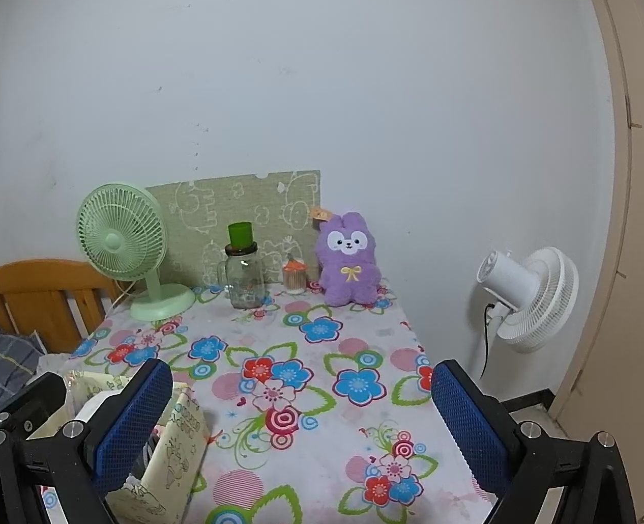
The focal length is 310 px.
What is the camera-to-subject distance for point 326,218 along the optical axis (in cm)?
75.6

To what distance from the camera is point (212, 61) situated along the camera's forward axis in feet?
2.039

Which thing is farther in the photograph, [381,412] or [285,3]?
[285,3]

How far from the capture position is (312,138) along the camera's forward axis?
2.338ft

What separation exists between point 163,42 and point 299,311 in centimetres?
76.8

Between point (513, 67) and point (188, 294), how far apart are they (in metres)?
1.103

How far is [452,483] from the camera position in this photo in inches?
10.70

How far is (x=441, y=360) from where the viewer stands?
955 millimetres

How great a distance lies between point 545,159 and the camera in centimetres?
74.6

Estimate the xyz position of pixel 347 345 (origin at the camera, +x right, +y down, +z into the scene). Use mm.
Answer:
(47, 151, 554)

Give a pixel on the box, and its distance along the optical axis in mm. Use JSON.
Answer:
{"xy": [171, 464], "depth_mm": 231}

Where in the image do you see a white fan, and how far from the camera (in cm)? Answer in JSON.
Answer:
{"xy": [532, 296], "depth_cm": 65.5}

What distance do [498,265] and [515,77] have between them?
554 millimetres

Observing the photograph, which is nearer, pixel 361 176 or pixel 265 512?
pixel 265 512

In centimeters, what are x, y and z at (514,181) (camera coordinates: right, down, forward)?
(56.3, -23.6, 76.9)

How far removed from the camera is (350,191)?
762mm

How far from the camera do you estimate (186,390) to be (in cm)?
31.1

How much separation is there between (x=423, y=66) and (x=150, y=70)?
0.697m

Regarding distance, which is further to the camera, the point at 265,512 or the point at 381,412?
the point at 381,412
